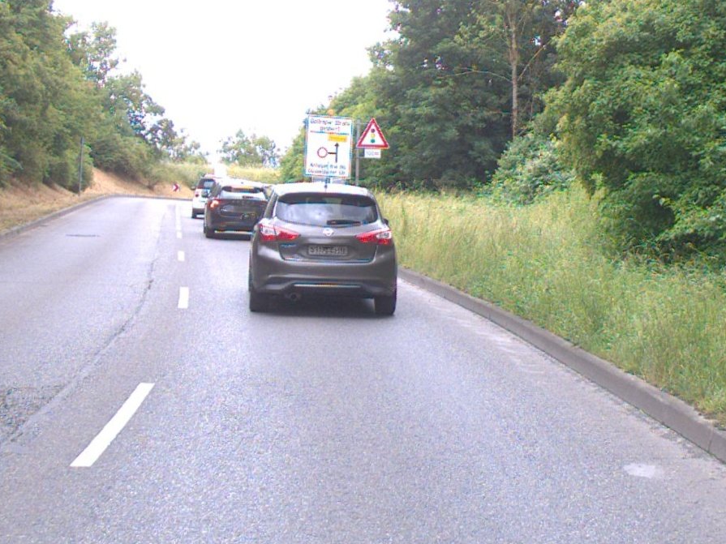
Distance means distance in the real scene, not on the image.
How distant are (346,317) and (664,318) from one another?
19.1ft

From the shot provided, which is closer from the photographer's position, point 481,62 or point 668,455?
point 668,455

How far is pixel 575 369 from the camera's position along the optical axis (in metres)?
11.5

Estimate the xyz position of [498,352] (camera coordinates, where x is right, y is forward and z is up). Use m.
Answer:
(1.32, 12.76, -0.74)

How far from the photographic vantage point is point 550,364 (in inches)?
470

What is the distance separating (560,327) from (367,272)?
2.93 meters

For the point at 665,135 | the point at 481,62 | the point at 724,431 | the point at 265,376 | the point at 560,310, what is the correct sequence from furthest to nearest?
1. the point at 481,62
2. the point at 665,135
3. the point at 560,310
4. the point at 265,376
5. the point at 724,431

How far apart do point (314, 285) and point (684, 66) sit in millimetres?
5651

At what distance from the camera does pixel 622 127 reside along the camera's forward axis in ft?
57.3

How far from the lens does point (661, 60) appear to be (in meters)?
17.7

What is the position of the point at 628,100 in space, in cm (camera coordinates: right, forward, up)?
(355, 1726, 219)

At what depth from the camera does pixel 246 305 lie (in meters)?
16.8

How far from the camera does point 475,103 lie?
5431cm

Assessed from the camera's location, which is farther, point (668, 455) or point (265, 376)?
point (265, 376)

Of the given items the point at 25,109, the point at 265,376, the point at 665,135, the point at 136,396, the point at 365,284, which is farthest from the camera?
the point at 25,109

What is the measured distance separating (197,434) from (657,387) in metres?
3.36

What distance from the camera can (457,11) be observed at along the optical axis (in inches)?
2085

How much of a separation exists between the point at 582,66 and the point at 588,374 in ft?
25.8

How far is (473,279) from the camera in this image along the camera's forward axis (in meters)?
18.0

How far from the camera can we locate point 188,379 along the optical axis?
34.3 ft

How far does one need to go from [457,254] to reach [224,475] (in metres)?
13.0

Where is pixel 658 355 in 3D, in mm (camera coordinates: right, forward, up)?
(2285, 10061, -623)

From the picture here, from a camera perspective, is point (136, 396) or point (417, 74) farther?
point (417, 74)
